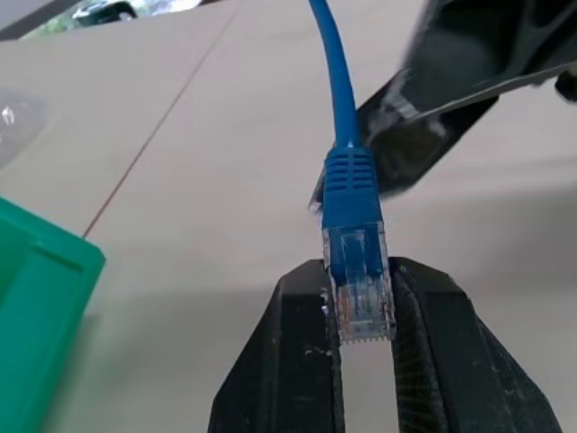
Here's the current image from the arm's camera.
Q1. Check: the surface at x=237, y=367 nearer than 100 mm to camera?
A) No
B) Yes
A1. B) Yes

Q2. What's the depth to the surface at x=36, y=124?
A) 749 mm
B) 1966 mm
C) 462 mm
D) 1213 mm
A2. C) 462 mm

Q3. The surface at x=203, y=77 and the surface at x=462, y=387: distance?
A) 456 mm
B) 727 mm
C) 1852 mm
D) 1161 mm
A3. A) 456 mm

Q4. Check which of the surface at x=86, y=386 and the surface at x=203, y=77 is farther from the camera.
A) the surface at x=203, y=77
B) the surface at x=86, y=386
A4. A) the surface at x=203, y=77

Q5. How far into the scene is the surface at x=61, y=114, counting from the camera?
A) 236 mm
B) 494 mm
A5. B) 494 mm

